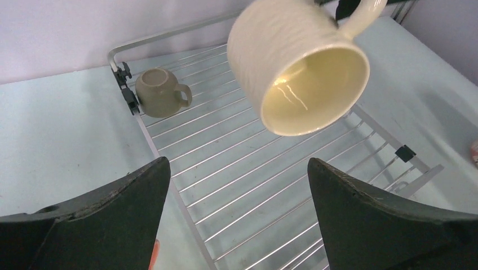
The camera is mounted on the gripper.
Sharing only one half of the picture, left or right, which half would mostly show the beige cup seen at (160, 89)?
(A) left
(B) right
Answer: A
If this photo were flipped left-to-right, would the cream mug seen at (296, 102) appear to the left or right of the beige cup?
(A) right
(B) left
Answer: B
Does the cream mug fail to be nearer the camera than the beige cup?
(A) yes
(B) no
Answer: B
